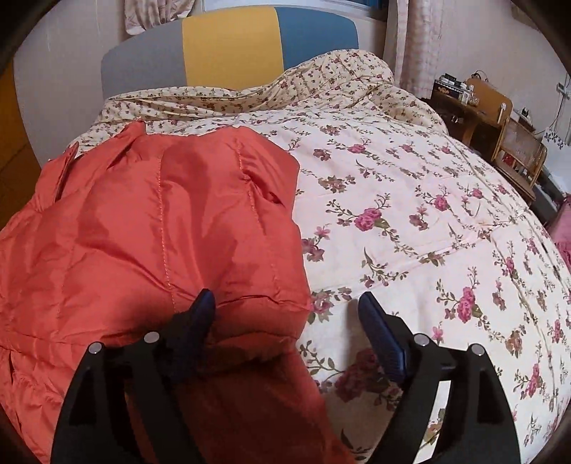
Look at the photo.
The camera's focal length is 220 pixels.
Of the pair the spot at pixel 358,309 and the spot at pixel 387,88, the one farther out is the spot at pixel 387,88.
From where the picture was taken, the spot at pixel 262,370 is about 0.09m away.
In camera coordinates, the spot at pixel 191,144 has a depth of 0.14m.
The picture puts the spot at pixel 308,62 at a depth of 0.65m.
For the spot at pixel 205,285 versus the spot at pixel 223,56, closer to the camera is the spot at pixel 205,285.
